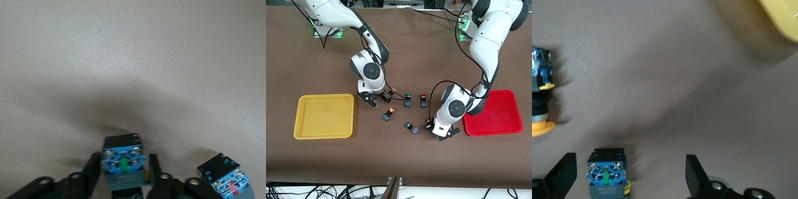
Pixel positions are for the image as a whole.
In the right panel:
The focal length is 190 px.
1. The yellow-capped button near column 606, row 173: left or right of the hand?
Left.
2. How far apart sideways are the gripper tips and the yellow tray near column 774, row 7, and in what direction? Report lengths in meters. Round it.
Right: 0.12 m.
